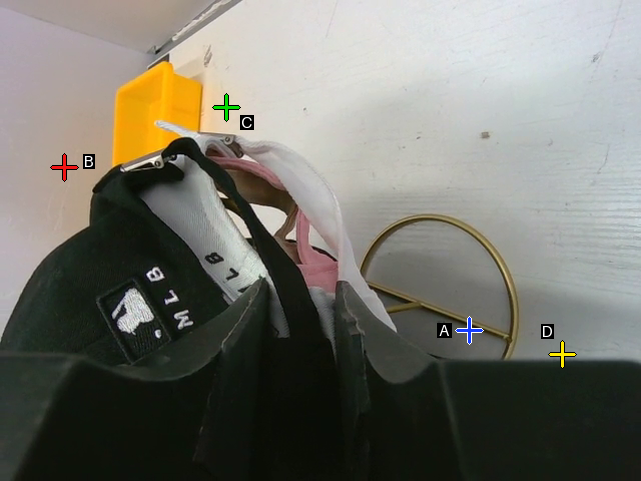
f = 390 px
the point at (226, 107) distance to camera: 54.5 centimetres.
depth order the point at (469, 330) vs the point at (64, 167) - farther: The point at (64, 167).
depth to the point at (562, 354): 23.9 centimetres.
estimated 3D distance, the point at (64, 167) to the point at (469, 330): 78.3 centimetres.
